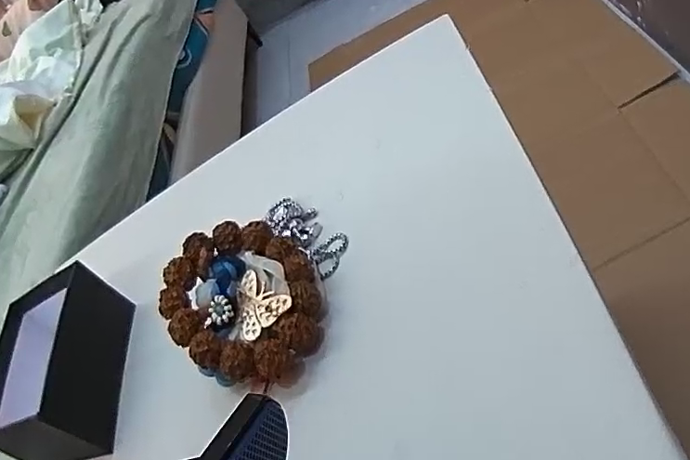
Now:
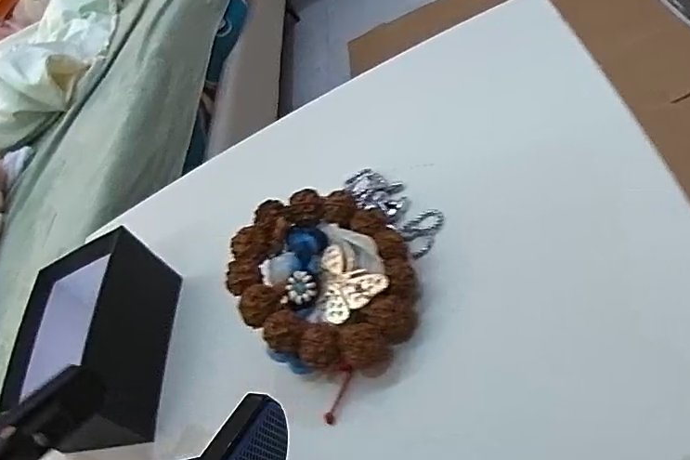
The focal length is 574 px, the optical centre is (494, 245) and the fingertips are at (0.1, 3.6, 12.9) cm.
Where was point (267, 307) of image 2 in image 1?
[191, 328]
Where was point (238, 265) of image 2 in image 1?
[168, 292]
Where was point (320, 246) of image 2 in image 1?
[238, 272]
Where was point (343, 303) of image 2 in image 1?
[256, 322]
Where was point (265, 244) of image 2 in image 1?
[191, 273]
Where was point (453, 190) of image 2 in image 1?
[362, 215]
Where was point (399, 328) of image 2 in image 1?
[304, 342]
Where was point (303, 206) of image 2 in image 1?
[224, 237]
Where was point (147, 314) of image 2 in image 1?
[103, 339]
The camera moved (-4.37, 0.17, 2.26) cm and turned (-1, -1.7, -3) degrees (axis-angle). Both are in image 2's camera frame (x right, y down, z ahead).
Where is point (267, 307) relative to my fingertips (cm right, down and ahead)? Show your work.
In image 1: (191, 328)
Lens distortion: too large to triangulate
Estimated depth ≈ 23.2 cm
Right of the camera ≈ -9.7 cm
Down from the camera ≈ 2.6 cm
From the fingertips = (right, down, depth) − fingertips = (-9.7, 2.6, 23.2) − (0.1, 3.6, 12.9) = (-9.8, -1.0, 10.3) cm
Between the fingers? no
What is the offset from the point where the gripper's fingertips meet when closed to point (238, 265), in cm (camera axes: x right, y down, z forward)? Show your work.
In image 1: (168, 292)
Lens distortion: too large to triangulate
Estimated depth ≈ 24.1 cm
Right of the camera ≈ -11.6 cm
Down from the camera ≈ 0.9 cm
From the fingertips = (right, down, depth) − fingertips = (-11.6, 0.9, 24.1) − (0.1, 3.6, 12.9) = (-11.7, -2.7, 11.2) cm
Between the fingers? no
